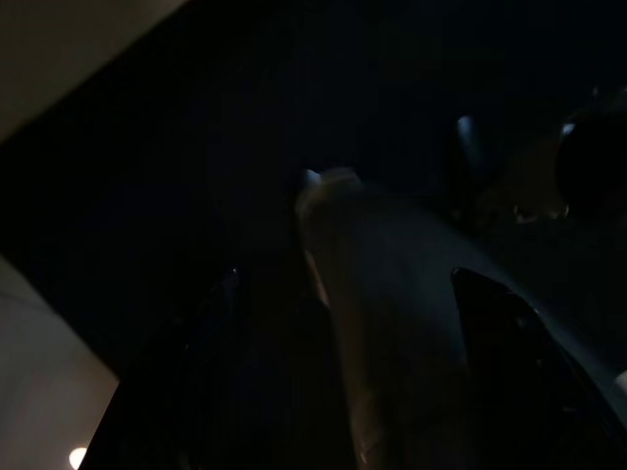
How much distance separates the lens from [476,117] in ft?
2.04

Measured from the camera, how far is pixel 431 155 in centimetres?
63.3

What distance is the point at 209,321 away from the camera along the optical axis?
0.284 ft

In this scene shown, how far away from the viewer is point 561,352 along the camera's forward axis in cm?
7.3

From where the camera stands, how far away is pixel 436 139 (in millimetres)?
628

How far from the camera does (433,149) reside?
2.071 feet

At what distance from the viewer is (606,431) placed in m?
0.06
